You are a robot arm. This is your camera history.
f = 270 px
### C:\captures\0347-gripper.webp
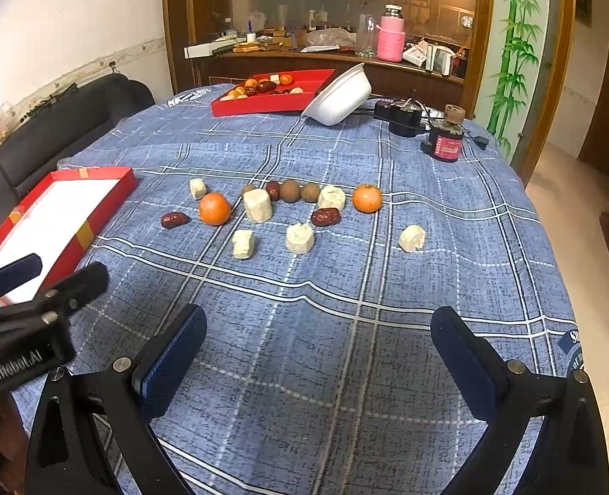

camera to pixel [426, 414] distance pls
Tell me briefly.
Depth: 14.3 centimeters.
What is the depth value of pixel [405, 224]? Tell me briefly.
27.4 centimeters.
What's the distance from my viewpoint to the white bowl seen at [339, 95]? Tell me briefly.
The camera is 37.6 centimeters from the white bowl seen at [339, 95].
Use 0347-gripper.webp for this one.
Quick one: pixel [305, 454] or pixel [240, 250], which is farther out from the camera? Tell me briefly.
Pixel [240, 250] is more distant.
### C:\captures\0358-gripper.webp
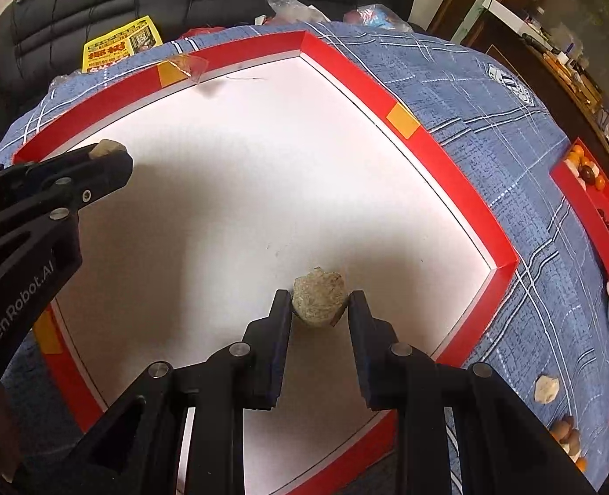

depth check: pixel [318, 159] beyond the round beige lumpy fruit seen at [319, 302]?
Yes.
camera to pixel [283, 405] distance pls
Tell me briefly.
Close to 11.7 centimeters.
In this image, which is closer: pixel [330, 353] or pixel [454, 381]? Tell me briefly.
Pixel [454, 381], I think.
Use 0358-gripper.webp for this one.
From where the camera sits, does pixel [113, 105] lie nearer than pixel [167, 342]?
No.
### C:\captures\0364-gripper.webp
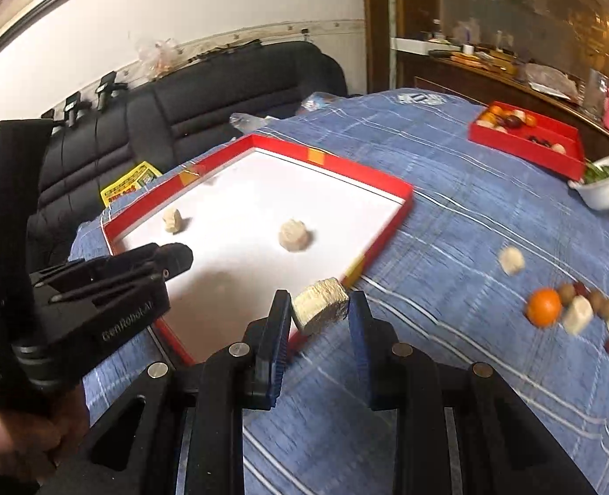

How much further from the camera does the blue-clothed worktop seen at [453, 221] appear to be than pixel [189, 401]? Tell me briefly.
About 19.6 centimeters further away.
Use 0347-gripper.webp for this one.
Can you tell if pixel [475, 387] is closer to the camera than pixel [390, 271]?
Yes.
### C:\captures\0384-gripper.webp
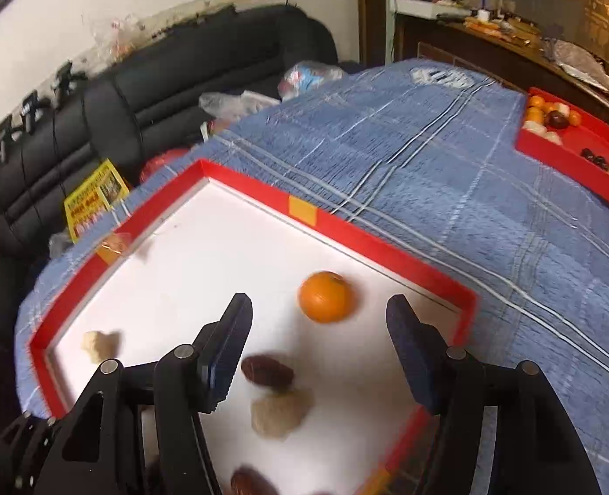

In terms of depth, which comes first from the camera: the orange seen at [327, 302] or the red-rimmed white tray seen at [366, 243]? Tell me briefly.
the orange
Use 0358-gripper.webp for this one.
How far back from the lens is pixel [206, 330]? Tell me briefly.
It's about 12.1 centimeters away.
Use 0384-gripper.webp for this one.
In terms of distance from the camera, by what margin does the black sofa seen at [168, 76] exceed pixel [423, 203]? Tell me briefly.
It's 54.0 centimeters farther away.
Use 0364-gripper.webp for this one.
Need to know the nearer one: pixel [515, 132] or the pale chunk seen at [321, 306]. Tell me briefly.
That would be the pale chunk seen at [321, 306].
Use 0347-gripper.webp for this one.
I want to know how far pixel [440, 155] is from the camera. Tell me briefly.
It's roughly 37.2 centimeters from the lens.
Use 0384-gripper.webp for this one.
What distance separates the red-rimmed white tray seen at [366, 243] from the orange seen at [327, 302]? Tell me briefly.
Close to 5.2 centimeters.
